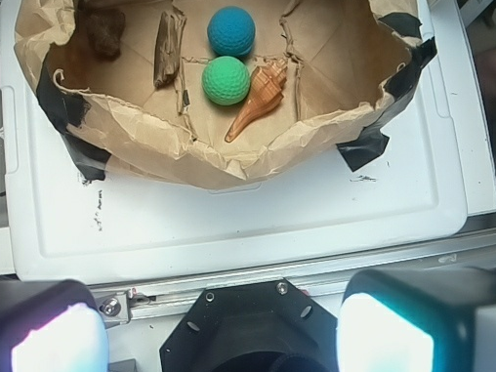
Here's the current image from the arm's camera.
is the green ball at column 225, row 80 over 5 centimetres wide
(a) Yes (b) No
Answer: b
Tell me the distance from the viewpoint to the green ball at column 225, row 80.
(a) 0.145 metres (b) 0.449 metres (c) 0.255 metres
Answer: c
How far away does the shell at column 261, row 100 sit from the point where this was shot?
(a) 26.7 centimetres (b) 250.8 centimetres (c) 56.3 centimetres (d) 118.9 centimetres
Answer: a
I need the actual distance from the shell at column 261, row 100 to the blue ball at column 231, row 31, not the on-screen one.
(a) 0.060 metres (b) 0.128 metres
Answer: a
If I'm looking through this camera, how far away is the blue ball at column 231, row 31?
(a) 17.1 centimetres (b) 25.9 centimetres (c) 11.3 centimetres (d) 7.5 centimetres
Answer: b
